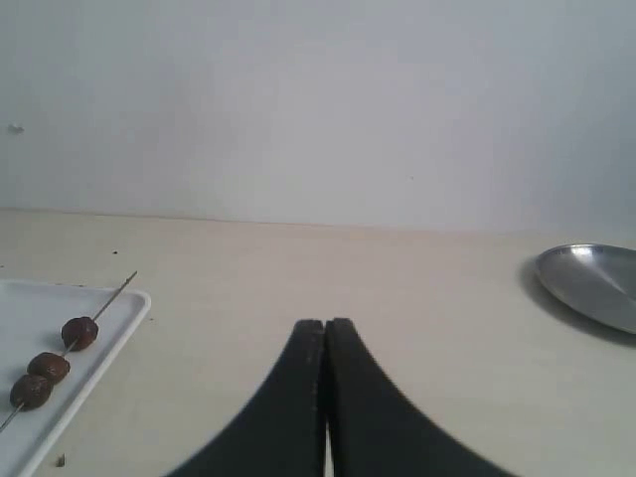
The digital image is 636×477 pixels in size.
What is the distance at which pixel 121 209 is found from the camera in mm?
732

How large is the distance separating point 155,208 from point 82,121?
0.15 m

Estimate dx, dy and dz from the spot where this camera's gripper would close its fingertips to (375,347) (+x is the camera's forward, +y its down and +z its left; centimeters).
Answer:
(33.8, 8.6, -5.3)

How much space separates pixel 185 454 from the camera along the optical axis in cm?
34.5

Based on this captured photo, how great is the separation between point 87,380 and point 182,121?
37.0 cm

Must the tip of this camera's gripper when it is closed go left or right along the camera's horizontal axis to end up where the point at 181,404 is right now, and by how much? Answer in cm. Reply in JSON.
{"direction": "left", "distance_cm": 10.6}

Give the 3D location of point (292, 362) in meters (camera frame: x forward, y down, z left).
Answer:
(0.094, 0.027, 0.005)

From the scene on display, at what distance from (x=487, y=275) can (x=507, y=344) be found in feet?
0.43

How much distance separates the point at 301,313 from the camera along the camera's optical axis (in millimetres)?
500

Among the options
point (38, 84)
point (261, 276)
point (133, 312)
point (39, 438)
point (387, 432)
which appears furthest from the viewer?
point (38, 84)

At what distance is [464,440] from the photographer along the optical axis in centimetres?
36.7

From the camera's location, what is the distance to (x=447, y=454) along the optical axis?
6.5 cm

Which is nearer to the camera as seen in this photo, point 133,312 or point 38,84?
point 133,312

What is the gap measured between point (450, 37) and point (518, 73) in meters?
0.09

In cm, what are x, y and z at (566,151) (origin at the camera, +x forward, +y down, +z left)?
(63.8, -8.8, -32.4)

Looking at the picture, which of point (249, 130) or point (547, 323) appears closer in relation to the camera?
point (547, 323)

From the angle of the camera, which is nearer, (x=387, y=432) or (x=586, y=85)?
(x=387, y=432)

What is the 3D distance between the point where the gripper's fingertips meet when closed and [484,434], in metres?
0.31

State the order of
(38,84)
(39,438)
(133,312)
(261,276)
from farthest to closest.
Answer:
(38,84)
(261,276)
(133,312)
(39,438)

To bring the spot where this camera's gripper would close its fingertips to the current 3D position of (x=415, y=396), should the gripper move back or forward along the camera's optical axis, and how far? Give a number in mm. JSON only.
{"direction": "forward", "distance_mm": 285}

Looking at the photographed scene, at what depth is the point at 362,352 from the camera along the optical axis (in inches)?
3.86

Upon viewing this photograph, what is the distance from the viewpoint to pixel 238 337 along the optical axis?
0.46 m

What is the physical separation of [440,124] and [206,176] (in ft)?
1.08

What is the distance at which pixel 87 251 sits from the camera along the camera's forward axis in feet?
1.97

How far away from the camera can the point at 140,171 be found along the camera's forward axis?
0.70 meters

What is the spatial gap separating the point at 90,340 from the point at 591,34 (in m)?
0.62

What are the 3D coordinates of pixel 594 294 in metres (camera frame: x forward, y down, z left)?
(0.559, 0.085, -0.314)
